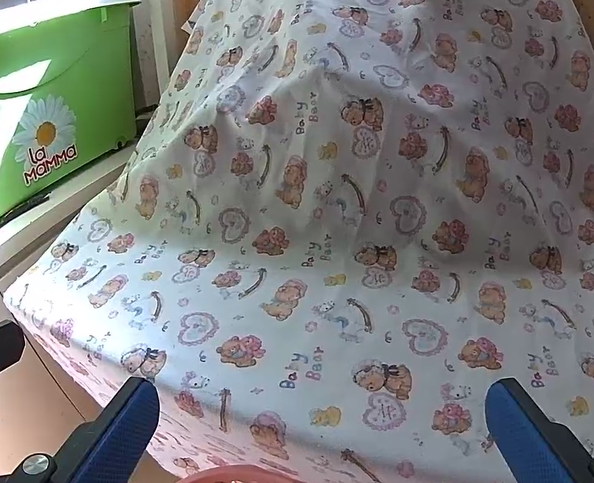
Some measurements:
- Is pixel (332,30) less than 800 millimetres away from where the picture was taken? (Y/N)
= Y
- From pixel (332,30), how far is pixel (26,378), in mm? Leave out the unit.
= 583
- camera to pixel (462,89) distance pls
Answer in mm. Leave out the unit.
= 324
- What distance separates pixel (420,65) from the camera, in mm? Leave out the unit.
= 329
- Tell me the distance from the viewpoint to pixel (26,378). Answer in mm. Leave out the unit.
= 443
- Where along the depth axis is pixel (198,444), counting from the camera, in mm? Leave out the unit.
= 351
